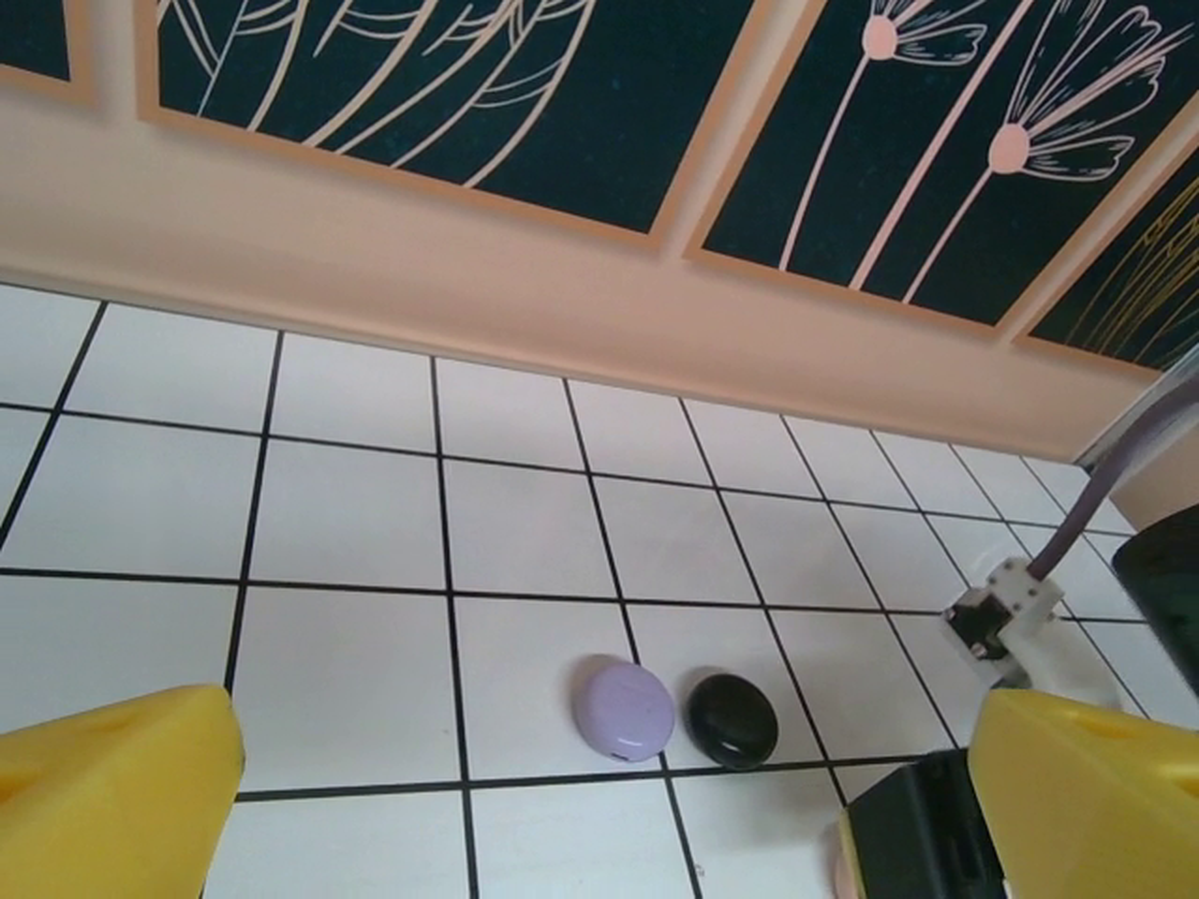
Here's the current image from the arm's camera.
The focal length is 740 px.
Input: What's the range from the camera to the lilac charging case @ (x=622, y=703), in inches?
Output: The z-distance from the camera to the lilac charging case @ (x=622, y=703) is 14.0 in.
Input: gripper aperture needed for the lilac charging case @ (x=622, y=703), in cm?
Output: Measured across, the lilac charging case @ (x=622, y=703) comes to 4.6 cm.
